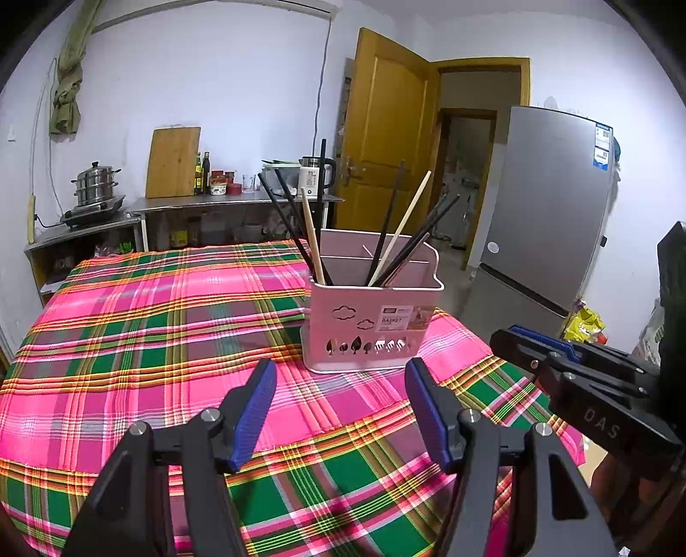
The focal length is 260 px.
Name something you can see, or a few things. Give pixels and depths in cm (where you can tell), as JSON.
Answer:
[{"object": "open wooden door", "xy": [386, 137], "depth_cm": 152.2}, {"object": "steel counter", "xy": [231, 199], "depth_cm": 123.2}, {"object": "steamer pot", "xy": [95, 184]}, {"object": "grey fridge", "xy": [553, 205], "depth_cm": 72.2}, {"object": "plaid tablecloth", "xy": [150, 325], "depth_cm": 30.4}, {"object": "pink utensil basket", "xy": [368, 317], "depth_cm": 27.1}]

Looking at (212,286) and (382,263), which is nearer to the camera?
(382,263)

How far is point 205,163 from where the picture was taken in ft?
4.294

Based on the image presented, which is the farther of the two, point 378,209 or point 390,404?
point 378,209

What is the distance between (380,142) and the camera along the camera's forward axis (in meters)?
1.521

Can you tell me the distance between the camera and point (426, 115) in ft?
5.211

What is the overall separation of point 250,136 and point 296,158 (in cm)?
37.5

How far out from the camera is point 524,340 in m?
0.131

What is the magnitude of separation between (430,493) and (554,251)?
3.336 feet

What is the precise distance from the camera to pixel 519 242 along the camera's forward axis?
88.9 centimetres

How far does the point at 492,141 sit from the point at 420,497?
318.9cm

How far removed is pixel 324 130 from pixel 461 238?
2.814 m

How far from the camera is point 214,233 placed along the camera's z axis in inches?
57.61

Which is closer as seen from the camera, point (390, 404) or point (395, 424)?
point (395, 424)

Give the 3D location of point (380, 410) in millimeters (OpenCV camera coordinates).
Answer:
(42, 118, 249)

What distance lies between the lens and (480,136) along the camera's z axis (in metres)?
2.537

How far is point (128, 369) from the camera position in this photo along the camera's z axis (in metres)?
0.230

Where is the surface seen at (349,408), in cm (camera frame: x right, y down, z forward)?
(1.0, 11.4, 24.7)
